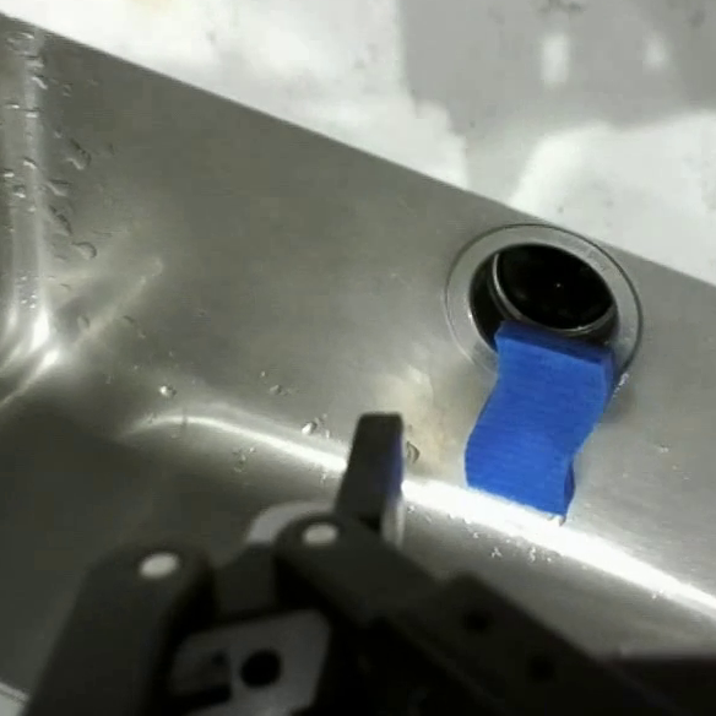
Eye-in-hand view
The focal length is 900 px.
Query: Hey, how wide's the blue sponge?
Result: Around 6.5 centimetres across.
Query: Distance from the blue sponge at column 549, row 395 to the drain at column 533, row 275?
Result: Estimated: 7.4 centimetres.
Query: At what distance from the camera does the blue sponge appear?
Result: Looks like 53.2 centimetres.
